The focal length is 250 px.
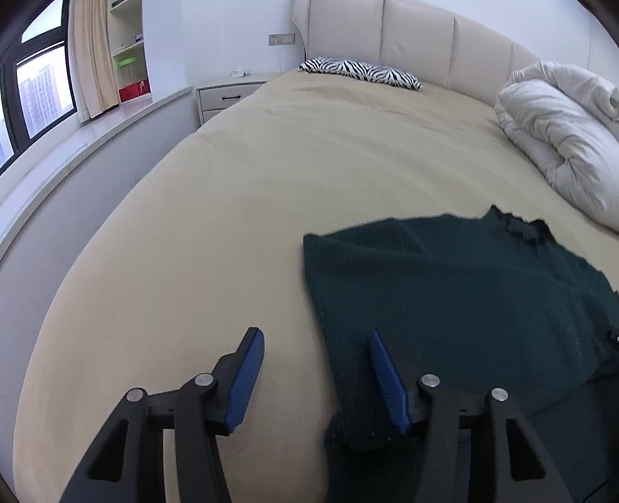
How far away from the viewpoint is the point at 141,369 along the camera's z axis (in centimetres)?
11.9

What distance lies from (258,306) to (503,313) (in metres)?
0.18

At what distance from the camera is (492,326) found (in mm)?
139

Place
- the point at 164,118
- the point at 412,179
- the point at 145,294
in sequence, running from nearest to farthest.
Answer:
the point at 145,294 < the point at 412,179 < the point at 164,118

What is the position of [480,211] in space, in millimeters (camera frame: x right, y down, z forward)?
(213, -54, 259)

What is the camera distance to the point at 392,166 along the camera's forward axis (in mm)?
308

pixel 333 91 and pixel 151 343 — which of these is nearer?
pixel 151 343

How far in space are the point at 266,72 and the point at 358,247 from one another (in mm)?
1895

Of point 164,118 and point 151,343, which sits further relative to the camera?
point 164,118

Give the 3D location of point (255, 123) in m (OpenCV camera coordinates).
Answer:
(-0.099, -0.234, 0.409)

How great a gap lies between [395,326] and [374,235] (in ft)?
0.27

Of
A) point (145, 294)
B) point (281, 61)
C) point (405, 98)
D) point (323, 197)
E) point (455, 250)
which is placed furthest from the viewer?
point (281, 61)

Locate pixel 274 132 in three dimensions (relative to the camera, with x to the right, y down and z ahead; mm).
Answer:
(-56, -193, 372)

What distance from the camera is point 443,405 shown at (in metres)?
0.06

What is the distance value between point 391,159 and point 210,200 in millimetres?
243

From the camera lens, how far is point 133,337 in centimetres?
13.2

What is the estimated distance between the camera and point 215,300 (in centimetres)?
15.8

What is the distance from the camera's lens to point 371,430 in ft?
0.33

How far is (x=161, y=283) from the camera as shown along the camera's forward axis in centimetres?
16.5

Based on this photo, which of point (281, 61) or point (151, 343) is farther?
point (281, 61)

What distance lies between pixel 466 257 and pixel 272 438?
199 millimetres

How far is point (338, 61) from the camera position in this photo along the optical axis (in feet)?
3.29

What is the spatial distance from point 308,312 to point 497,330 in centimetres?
13.8
